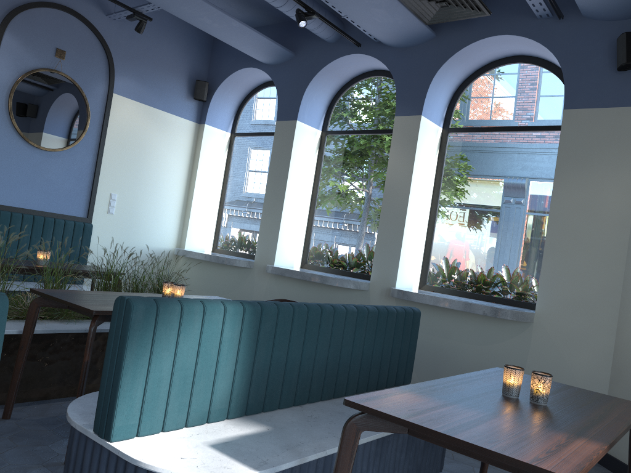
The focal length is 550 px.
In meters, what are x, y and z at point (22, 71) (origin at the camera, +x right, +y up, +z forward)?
(-2.96, 1.67, 5.53)

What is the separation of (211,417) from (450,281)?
366cm

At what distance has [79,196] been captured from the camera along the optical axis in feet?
20.1

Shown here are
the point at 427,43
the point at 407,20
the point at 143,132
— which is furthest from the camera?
the point at 143,132

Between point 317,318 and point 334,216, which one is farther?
point 334,216

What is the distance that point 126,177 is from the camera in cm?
656

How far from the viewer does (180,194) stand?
23.6 ft

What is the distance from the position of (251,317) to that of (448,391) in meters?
0.86

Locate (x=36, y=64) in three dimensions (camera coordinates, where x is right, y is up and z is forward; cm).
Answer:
(-288, 177, 563)

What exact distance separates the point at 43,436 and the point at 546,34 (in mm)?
4732

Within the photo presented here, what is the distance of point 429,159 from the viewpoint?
551 cm

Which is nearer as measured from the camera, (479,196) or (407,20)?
(407,20)

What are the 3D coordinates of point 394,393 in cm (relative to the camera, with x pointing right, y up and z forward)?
(28, -56, 195)

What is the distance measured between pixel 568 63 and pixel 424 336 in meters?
2.63

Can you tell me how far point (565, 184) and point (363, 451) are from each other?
3.02 meters

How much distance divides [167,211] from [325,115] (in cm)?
237

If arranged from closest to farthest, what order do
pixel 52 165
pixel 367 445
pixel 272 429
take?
pixel 272 429 < pixel 367 445 < pixel 52 165

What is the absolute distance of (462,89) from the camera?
18.3ft

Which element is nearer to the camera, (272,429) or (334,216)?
(272,429)

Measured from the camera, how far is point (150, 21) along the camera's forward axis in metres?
6.02

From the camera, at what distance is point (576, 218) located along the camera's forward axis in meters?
4.32

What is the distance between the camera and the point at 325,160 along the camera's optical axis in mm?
6576

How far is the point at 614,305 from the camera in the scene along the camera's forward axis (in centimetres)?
409
